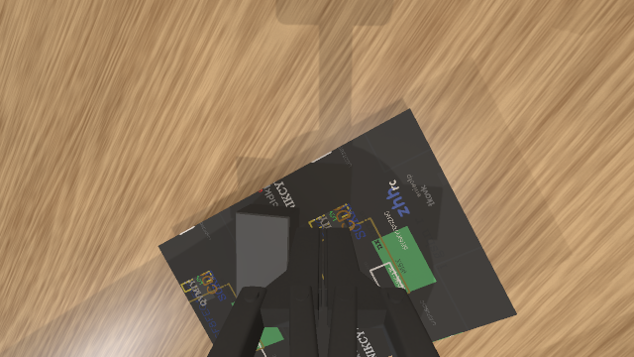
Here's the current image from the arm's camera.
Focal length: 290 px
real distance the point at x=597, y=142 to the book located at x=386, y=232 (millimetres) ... 126
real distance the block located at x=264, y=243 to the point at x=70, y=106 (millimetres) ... 201
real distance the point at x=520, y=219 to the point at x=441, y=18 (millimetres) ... 127
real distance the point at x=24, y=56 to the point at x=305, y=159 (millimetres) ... 243
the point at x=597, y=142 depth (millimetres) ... 157
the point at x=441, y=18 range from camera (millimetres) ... 164
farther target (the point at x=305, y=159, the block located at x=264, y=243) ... point at x=305, y=159
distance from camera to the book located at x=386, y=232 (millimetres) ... 165
